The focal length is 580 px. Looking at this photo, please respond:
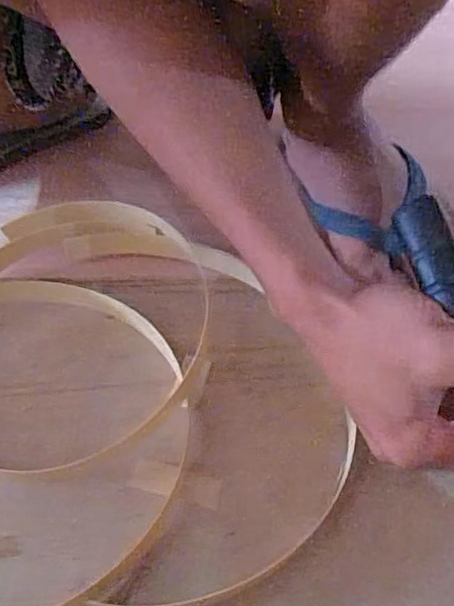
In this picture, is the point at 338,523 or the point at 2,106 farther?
the point at 2,106

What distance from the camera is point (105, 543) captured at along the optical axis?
32.7 centimetres

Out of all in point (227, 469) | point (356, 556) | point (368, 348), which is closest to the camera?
point (368, 348)

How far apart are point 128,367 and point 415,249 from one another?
0.222 m

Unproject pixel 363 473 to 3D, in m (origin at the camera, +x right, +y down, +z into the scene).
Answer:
(0.086, 0.107, 0.352)

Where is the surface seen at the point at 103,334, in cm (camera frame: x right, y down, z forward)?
(-9.4, 2.5, 43.8)

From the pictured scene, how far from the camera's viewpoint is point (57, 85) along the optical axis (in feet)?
1.678

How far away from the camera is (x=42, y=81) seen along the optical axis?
505 millimetres

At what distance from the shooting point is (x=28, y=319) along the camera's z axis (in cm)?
45.0

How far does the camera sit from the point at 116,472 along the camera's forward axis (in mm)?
354

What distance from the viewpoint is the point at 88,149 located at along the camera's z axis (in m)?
0.548

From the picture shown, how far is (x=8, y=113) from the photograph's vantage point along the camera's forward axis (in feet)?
1.733

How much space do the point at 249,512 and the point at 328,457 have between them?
6.7 centimetres

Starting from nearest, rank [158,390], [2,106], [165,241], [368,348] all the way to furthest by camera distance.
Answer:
[368,348] → [158,390] → [165,241] → [2,106]

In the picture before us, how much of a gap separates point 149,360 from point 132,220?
4.37 inches

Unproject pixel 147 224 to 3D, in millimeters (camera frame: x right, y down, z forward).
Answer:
(-61, -59, 457)

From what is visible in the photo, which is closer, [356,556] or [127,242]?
[356,556]

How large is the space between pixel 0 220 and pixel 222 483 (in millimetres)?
317

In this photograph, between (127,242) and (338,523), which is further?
(127,242)

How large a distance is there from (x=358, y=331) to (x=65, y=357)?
23.3 centimetres

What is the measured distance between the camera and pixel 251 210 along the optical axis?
312mm

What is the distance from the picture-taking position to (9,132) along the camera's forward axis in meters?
0.531

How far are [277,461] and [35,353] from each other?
19.8 cm
